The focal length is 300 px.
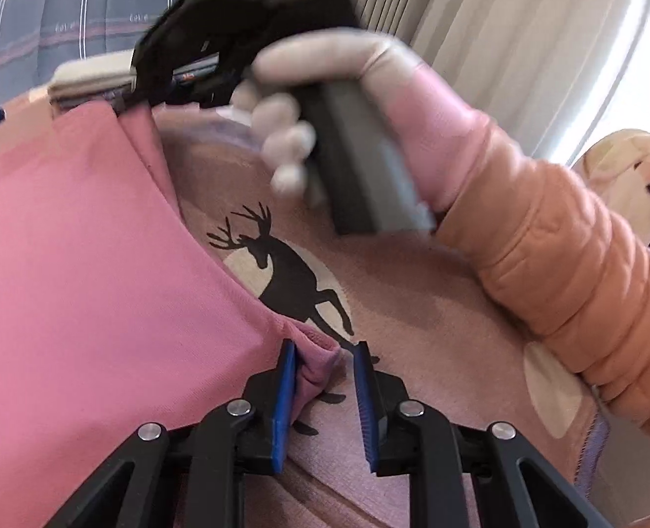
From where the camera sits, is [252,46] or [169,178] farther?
[169,178]

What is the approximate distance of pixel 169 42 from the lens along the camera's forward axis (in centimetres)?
11.7

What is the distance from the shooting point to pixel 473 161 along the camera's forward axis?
0.122m

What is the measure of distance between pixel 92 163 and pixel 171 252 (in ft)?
0.294

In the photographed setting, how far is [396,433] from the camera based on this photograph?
70 mm

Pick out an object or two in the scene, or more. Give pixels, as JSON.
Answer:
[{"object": "pink garment", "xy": [61, 269]}]

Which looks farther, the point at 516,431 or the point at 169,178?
the point at 169,178

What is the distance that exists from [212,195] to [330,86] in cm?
8.6

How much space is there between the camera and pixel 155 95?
162mm

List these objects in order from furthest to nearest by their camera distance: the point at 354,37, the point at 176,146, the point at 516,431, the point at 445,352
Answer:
the point at 176,146
the point at 445,352
the point at 354,37
the point at 516,431

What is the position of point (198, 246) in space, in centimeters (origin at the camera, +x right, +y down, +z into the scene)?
(-5.5, -0.8, 12.5)

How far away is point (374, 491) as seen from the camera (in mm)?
84

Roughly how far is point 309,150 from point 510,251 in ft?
0.371

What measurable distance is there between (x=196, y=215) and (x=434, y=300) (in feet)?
0.436

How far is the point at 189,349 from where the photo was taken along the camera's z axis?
103 millimetres

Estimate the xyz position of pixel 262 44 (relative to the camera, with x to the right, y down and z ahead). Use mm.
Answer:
(-31, -108, 118)

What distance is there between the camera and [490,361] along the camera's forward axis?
0.140 metres

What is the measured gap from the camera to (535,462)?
4.7 cm
